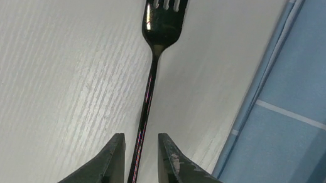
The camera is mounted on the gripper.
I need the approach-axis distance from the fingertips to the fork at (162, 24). 5.7 cm from the fingertips.
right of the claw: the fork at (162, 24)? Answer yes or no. Yes.
